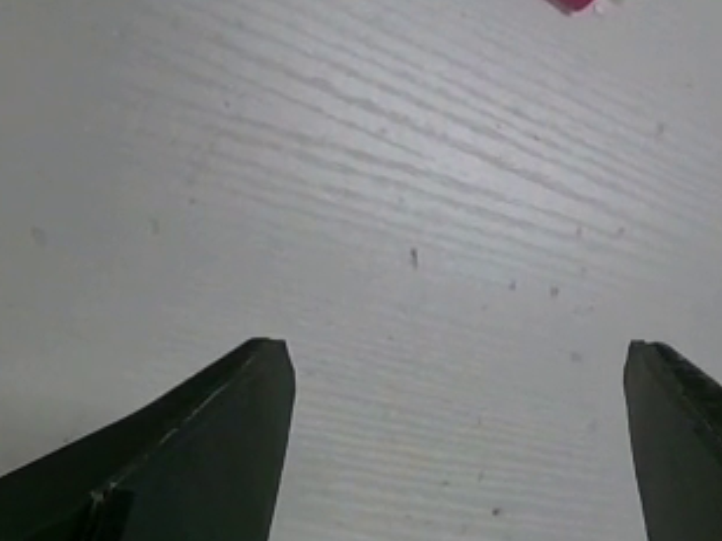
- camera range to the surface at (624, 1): 265mm
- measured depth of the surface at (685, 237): 270mm
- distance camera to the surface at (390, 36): 242mm
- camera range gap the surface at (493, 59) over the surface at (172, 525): 152mm
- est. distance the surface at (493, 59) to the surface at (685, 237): 81mm
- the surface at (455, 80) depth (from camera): 247mm
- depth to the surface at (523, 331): 252mm
